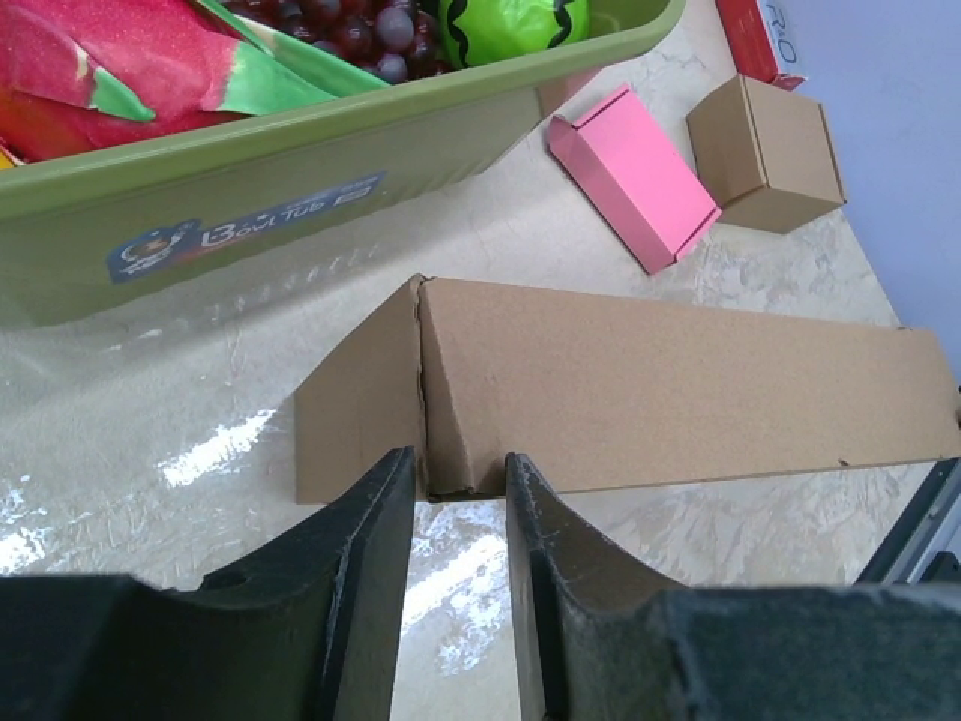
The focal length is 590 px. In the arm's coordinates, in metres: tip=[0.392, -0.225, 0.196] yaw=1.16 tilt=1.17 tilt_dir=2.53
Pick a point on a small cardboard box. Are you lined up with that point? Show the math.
Small cardboard box: pixel (759, 135)
Going straight down, the gripper lands at: (457, 461)
Offset right in the image ≈ 0.310 m
Offset up in the image ≈ 0.290 m
Image right, in the arm's axes = (cos(yaw), sin(yaw)) = (cos(1.16), sin(1.16)) = (0.399, 0.917)
Image up, in the arm's axes = (-sin(yaw), cos(yaw)) = (-0.917, 0.399)
Move = offset right · image right + offset up · image up = 0.310 · (0.399, 0.917) + 0.290 · (-0.917, 0.399) = (-0.142, 0.400) m
Goal = tip + move = (0.392, -0.225) + (-0.142, 0.400) = (0.250, 0.175) m
Distance to move = √((-0.142)² + 0.400²) = 0.424 m
Lined up (within 0.02 m)? 0.424 ≥ 0.02, so no
